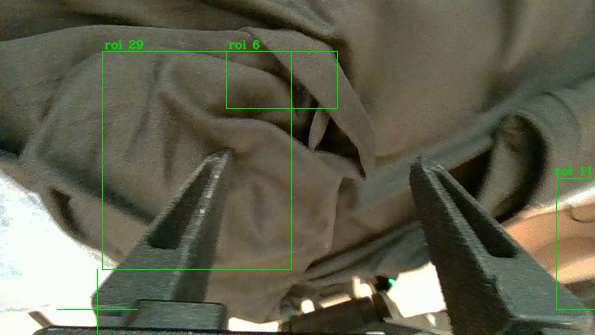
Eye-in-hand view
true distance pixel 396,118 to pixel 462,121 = 3.9 cm
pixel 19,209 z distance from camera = 14.7 cm
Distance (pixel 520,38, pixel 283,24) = 11.4 cm
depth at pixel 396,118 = 15.5 cm
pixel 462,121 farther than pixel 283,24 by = 3.9 cm
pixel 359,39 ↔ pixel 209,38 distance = 6.4 cm
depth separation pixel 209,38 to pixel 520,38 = 2.1 cm
